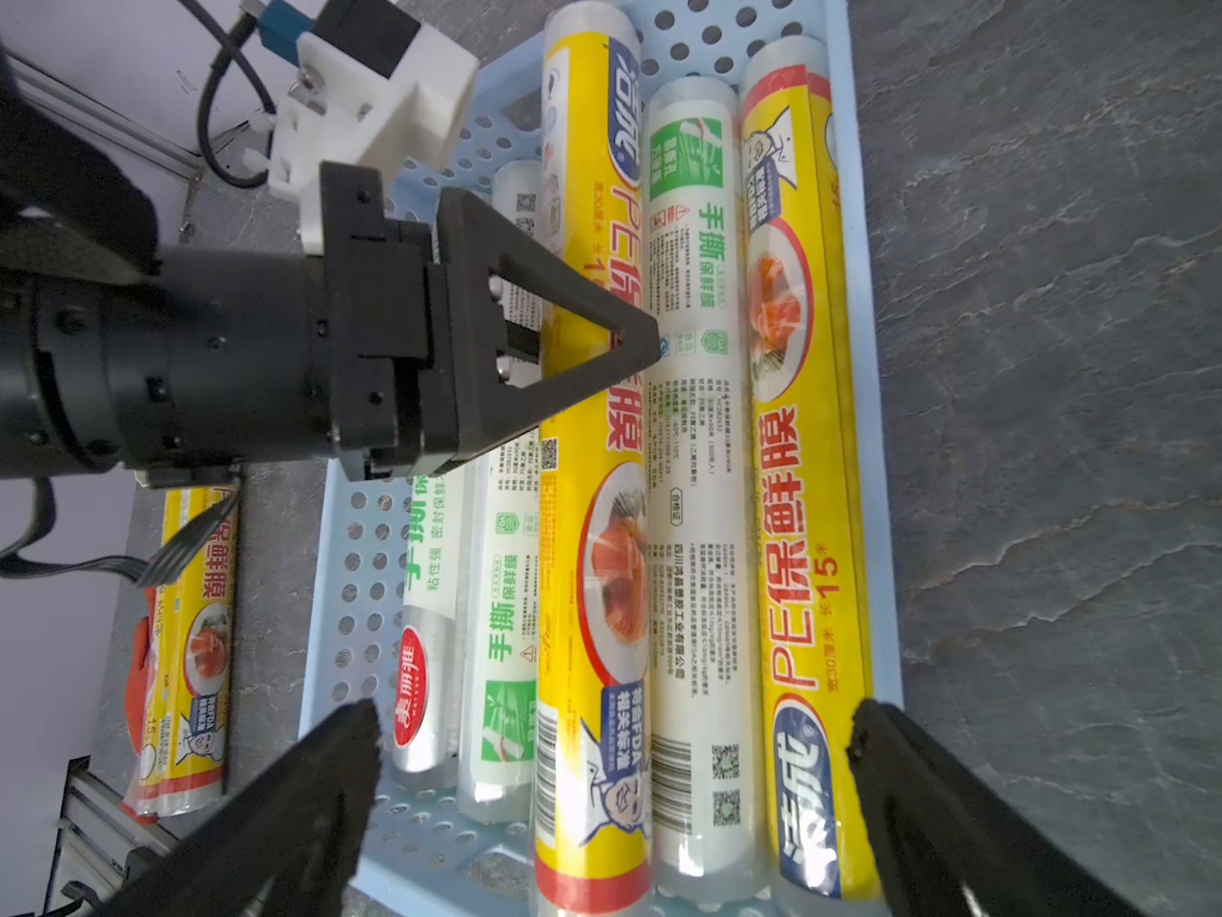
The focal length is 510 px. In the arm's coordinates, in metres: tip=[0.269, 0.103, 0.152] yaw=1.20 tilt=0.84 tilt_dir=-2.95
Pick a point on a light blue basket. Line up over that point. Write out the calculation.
Light blue basket: at (868, 397)
Where the gripper would land: (762, 660)
Offset right in the image ≈ 0.044 m
Offset up in the image ≈ 0.072 m
Image right, in the arm's axes = (cos(yaw), sin(yaw)) = (cos(1.20), sin(1.20)) = (0.362, 0.932)
Image up, in the arm's axes = (-sin(yaw), cos(yaw)) = (-0.932, 0.362)
Move = offset right · image right + offset up · image up = 0.044 · (0.362, 0.932) + 0.072 · (-0.932, 0.362) = (-0.051, 0.067) m
Goal = tip + move = (0.269, 0.103) + (-0.051, 0.067) = (0.218, 0.170) m
Distance to move = √((-0.051)² + 0.067²) = 0.084 m
Lined up already (within 0.02 m)? 0.084 ≥ 0.02, so no
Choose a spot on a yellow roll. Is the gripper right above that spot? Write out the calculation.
Yellow roll: at (592, 555)
Where the gripper would land: (762, 660)
Offset right in the image ≈ -0.042 m
Offset up in the image ≈ 0.034 m
Image right, in the arm's axes = (cos(yaw), sin(yaw)) = (cos(1.20), sin(1.20)) = (0.362, 0.932)
Image up, in the arm's axes = (-sin(yaw), cos(yaw)) = (-0.932, 0.362)
Move = offset right · image right + offset up · image up = -0.042 · (0.362, 0.932) + 0.034 · (-0.932, 0.362) = (-0.047, -0.027) m
Goal = tip + move = (0.269, 0.103) + (-0.047, -0.027) = (0.222, 0.076) m
Distance to move = √((-0.047)² + (-0.027)²) = 0.054 m
Lined up (within 0.02 m)? 0.054 ≥ 0.02, so no
